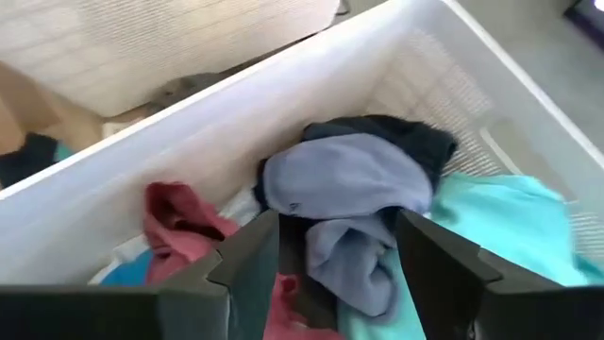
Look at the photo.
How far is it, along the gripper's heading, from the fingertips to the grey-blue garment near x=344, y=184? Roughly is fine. 4 inches
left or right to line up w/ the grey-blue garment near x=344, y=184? right
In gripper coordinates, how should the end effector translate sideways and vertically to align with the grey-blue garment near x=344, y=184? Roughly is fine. 1 inch right / 1 inch down
